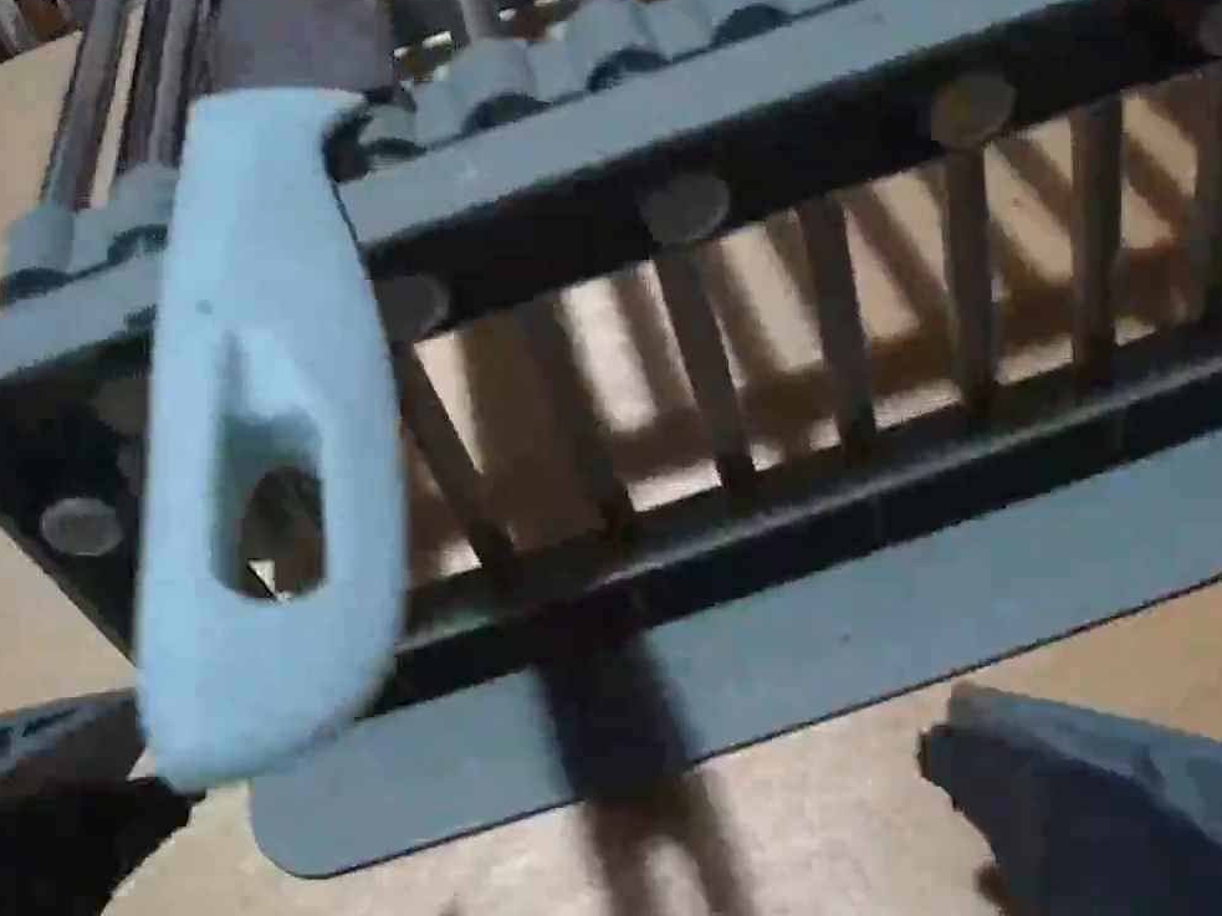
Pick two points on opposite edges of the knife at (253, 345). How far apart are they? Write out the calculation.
Physical size ~ 2.0 cm
Edge pixels: (154, 339), (389, 355)
Size in pixels = sqrt((389 - 154)**2 + (355 - 339)**2) = 236 px
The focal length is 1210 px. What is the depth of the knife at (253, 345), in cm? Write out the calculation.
Depth = focal length * physical size / size in pixels = 1210 * 2.0 / 236 = 10.3 cm
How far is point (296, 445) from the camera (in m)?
0.096
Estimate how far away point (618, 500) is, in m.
0.181
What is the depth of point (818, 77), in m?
0.129
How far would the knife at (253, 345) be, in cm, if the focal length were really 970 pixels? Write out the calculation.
Depth = focal length * physical size / size in pixels = 970 * 2.0 / 236 = 8.2 cm
